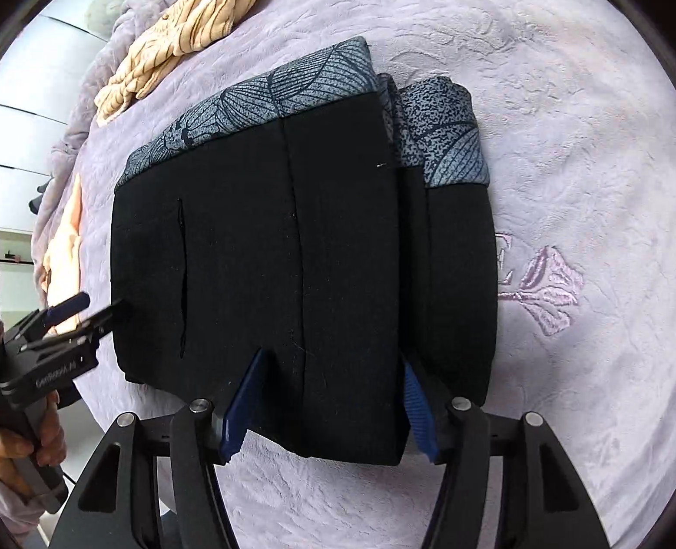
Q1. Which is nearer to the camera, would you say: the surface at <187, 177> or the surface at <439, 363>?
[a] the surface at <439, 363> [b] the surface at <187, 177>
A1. a

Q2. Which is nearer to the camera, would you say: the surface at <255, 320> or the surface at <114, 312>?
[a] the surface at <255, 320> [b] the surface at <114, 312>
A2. a

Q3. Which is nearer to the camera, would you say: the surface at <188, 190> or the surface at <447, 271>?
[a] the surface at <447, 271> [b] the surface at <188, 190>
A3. a

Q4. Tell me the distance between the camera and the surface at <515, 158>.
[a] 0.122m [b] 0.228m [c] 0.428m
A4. a

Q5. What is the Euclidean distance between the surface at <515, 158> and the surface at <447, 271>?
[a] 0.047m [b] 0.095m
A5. b

